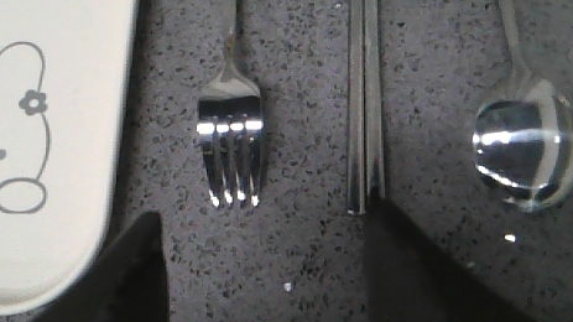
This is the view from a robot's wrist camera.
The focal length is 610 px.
Does the ray from the fingers go within 5 centimeters of the spoon?
a) No b) Yes
a
What's the remaining forward stroke to the spoon?
a) 10.2 centimeters b) 6.2 centimeters
a
